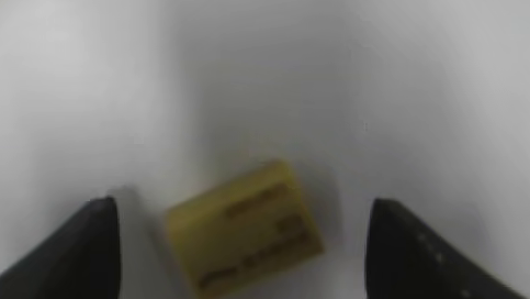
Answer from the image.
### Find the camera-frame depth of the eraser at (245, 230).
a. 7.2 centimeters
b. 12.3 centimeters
b

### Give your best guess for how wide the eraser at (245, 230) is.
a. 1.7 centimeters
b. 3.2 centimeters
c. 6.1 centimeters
b

